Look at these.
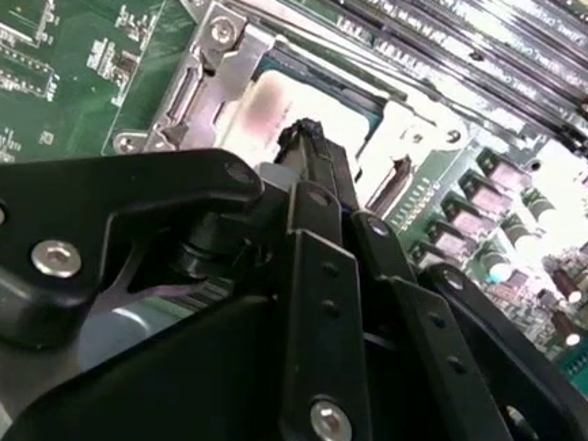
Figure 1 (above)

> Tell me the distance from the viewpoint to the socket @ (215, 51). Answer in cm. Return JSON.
{"value_cm": 16.2}
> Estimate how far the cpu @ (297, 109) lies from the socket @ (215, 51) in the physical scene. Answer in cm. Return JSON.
{"value_cm": 3.0}
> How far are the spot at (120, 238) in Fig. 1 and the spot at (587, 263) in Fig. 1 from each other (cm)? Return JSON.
{"value_cm": 18.6}
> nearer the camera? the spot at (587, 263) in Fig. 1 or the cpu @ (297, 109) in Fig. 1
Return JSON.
{"value": "cpu @ (297, 109) in Fig. 1"}
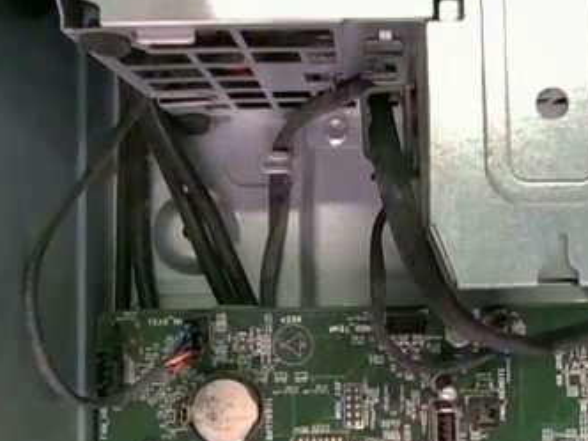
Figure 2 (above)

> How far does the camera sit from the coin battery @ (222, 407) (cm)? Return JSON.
{"value_cm": 21.2}
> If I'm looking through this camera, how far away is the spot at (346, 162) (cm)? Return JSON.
{"value_cm": 23.2}
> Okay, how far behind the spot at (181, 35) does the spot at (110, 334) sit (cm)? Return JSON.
{"value_cm": 7.4}
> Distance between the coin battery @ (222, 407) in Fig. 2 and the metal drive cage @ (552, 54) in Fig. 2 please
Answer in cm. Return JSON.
{"value_cm": 13.8}
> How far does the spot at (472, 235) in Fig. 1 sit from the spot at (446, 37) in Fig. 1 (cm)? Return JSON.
{"value_cm": 7.5}
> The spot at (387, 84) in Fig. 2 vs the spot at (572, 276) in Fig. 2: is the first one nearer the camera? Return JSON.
{"value": false}
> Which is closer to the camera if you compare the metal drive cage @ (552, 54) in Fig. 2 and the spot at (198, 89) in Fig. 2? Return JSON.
{"value": "metal drive cage @ (552, 54) in Fig. 2"}
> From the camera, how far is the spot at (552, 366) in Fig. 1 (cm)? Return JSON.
{"value_cm": 10.7}
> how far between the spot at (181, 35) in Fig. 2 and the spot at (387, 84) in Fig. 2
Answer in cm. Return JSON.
{"value_cm": 4.6}
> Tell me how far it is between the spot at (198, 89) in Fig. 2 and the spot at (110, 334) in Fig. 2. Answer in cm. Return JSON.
{"value_cm": 8.0}
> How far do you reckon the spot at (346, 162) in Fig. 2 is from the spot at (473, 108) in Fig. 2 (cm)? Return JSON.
{"value_cm": 9.9}
